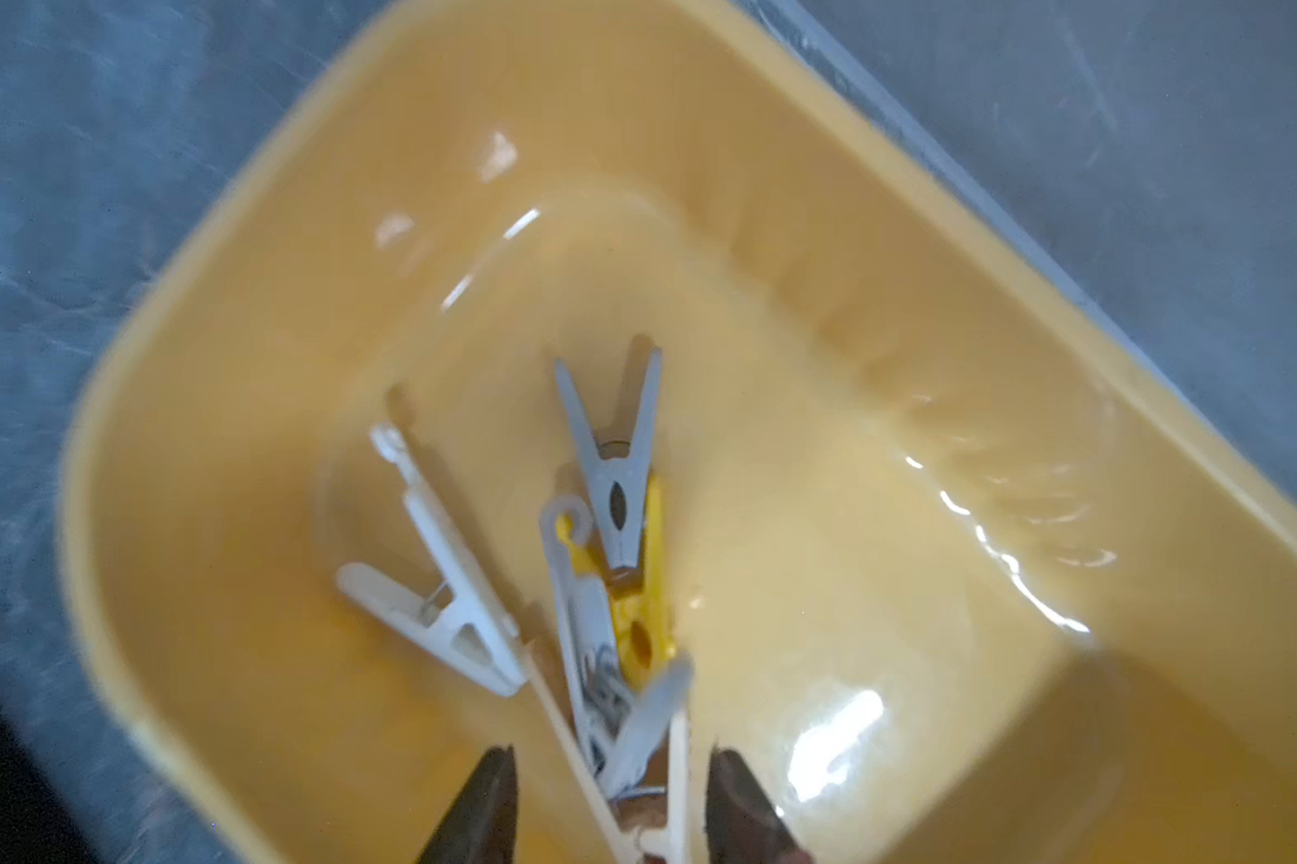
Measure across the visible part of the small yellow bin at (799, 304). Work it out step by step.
Real span ≈ 20.6 cm
Edge pixels: (67, 456), (1238, 456)
Span in pixels = 1238 − 67 = 1171 px
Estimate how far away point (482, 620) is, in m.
0.151
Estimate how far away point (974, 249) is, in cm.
9.5
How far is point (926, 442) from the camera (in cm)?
15.0
